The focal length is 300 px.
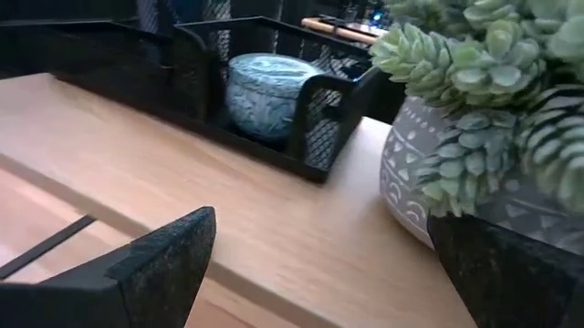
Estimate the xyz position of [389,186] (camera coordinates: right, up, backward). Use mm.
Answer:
(43, -9, -131)

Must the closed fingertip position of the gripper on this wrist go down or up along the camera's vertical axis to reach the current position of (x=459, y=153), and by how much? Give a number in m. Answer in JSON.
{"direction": "up", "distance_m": 0.022}

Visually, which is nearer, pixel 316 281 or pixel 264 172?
pixel 316 281

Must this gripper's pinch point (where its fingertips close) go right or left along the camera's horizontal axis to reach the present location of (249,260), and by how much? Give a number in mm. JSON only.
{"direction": "left", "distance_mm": 27}

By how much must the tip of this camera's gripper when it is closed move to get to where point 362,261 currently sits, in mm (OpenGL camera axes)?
(19, -22, -15)

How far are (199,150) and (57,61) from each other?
0.123 meters

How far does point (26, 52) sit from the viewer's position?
0.198 m

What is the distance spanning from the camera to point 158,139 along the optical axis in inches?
6.61

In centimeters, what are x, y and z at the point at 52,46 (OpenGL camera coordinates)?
(-15.6, 7.7, -18.9)

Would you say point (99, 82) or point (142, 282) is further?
point (99, 82)

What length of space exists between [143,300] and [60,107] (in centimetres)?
16.7

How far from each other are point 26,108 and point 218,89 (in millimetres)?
110

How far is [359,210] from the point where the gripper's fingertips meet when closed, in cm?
4.9

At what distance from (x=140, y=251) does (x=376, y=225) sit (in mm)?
108

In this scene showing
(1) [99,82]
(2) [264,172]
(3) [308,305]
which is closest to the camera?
(3) [308,305]

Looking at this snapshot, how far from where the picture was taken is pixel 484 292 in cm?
7.9

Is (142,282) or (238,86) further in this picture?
(238,86)

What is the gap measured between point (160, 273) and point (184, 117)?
0.121 meters

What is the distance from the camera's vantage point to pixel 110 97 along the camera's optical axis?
192 millimetres

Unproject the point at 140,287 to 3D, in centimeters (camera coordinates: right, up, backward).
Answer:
(-3.3, -2.6, -6.3)

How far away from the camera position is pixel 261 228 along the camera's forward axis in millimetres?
128

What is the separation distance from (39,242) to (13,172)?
0.543 feet

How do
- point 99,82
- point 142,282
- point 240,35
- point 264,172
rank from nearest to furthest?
point 142,282 → point 264,172 → point 99,82 → point 240,35

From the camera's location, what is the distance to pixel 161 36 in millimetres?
218

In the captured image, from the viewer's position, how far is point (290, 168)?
160mm

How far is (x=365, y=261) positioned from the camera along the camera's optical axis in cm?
12.4

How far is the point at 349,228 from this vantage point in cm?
13.9
